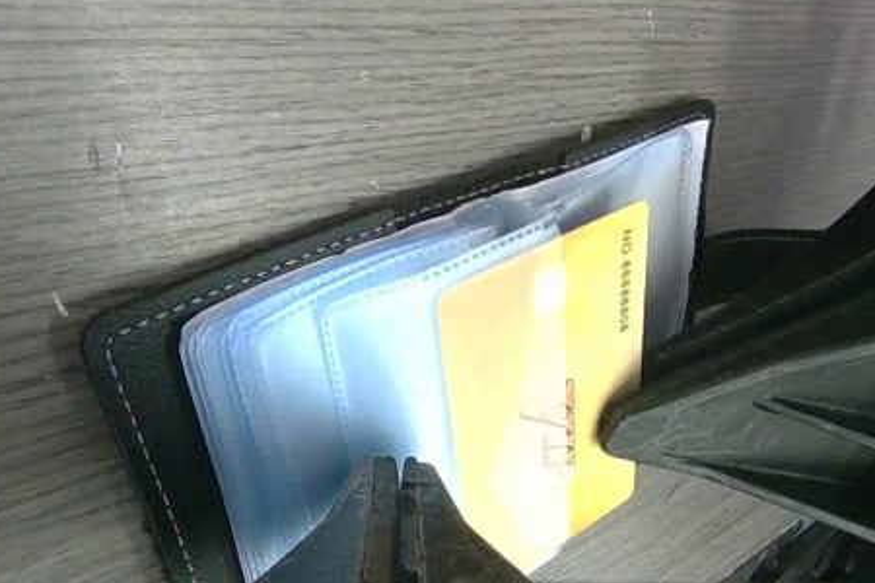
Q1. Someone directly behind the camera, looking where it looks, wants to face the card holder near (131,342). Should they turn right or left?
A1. left

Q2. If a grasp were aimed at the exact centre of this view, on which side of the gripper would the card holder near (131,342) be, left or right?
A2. left

